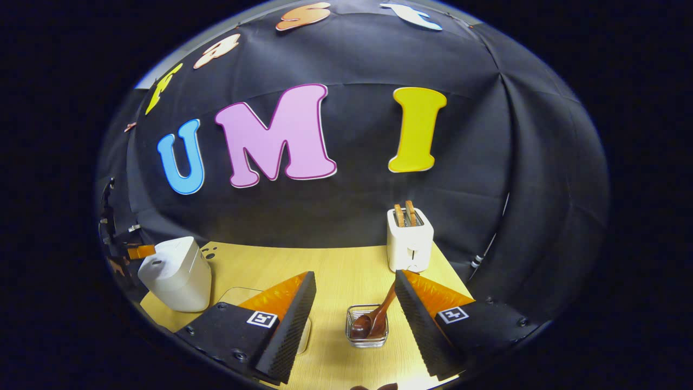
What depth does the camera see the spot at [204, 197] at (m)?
0.494 meters
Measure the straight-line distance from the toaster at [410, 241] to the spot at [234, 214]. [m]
0.614 meters
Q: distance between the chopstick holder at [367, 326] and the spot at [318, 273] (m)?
0.310 meters
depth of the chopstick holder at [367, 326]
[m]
0.232 meters
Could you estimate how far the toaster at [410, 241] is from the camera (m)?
0.423 meters
